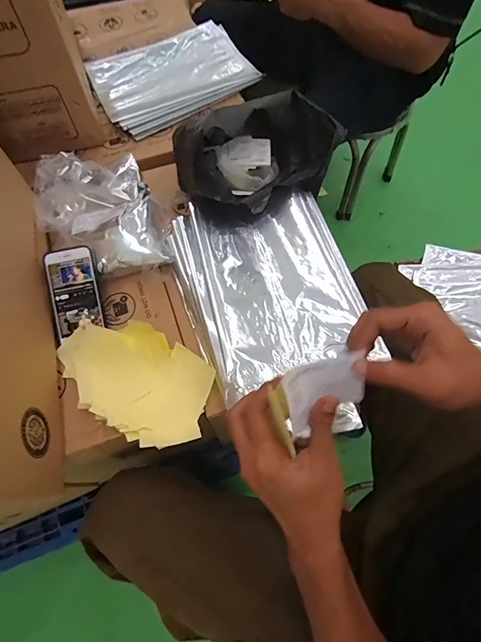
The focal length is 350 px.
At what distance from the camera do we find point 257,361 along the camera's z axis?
17.32 inches

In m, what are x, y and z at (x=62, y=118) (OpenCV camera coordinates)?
(-0.294, -0.334, 0.577)

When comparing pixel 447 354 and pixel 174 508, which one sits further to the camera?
pixel 174 508

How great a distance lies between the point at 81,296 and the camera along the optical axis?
48.7 cm

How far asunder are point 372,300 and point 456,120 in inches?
32.19

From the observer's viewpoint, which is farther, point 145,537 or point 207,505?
point 207,505

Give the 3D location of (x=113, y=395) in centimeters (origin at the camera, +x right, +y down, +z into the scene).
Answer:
(-15.9, 9.4, 43.7)

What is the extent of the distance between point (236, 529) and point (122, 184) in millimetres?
515

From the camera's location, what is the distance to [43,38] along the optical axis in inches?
19.08

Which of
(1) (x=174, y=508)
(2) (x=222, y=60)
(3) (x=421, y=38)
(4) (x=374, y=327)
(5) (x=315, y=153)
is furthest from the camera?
(2) (x=222, y=60)

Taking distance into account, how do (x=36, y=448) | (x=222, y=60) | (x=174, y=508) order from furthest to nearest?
(x=222, y=60), (x=174, y=508), (x=36, y=448)

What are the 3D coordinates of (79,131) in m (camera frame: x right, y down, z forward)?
(-0.279, -0.328, 0.605)

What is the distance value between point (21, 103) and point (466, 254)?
0.872 metres

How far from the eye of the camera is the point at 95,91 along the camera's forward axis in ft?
2.283

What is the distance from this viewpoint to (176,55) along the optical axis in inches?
28.57

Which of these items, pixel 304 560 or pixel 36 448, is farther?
pixel 36 448

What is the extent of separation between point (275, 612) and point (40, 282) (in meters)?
0.491

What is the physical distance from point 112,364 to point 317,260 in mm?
318

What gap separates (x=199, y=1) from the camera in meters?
1.071

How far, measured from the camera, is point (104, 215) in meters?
0.550

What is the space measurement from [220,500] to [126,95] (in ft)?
2.495

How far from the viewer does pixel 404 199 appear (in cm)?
125.5

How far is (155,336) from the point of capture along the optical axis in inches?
18.10
